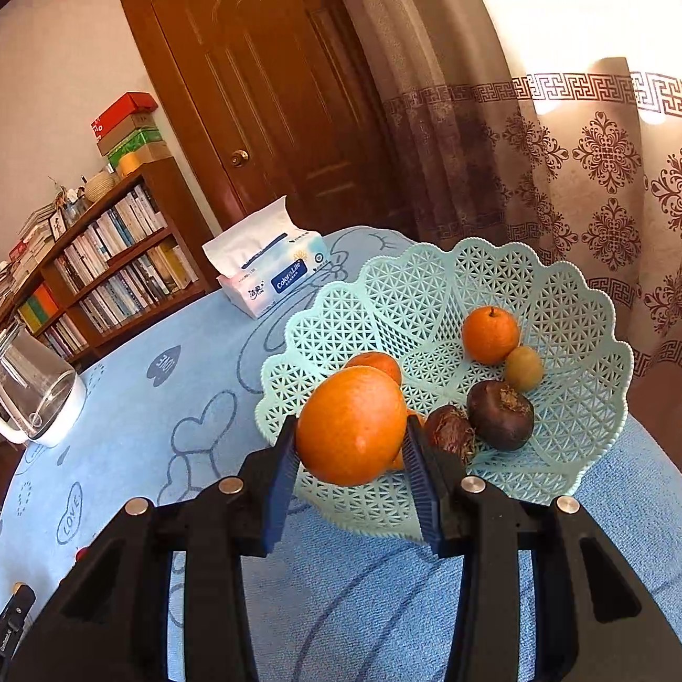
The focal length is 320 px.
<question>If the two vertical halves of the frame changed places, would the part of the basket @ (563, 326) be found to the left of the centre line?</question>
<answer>yes</answer>
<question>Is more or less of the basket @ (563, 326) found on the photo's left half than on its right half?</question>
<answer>less</answer>
